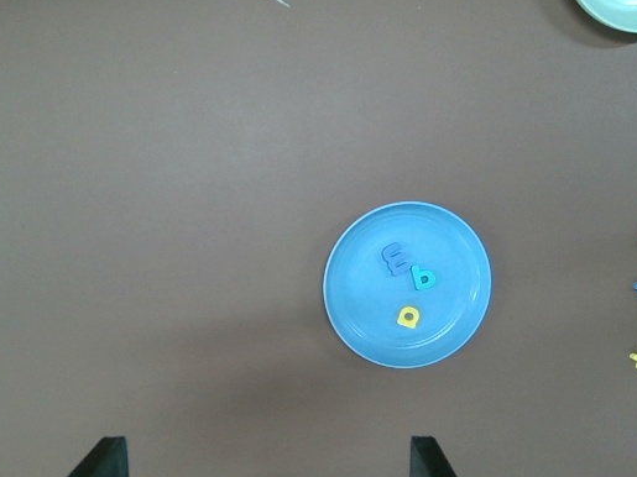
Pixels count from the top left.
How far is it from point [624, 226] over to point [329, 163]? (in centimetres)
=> 37.0 cm.
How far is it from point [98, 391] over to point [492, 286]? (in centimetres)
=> 49.8 cm.
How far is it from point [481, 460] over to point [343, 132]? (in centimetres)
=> 44.7 cm.
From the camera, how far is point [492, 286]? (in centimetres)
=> 59.1 cm.
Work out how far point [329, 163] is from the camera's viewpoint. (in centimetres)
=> 56.5 cm.
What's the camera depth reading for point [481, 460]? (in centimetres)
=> 60.5 cm.
